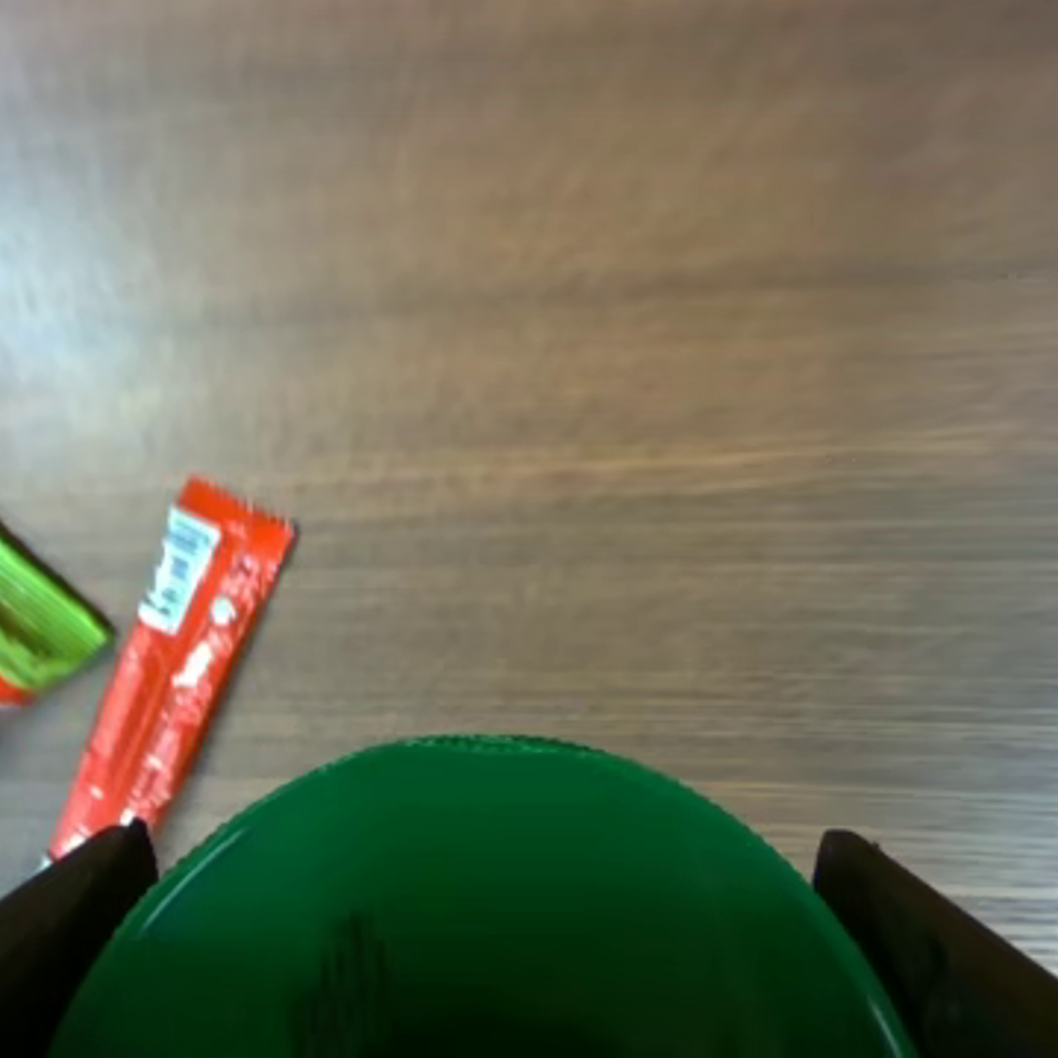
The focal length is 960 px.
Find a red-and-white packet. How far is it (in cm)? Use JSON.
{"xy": [227, 542], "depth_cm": 26.9}
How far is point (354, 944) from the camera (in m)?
0.080
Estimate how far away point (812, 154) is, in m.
0.236
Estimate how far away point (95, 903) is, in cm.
8.0
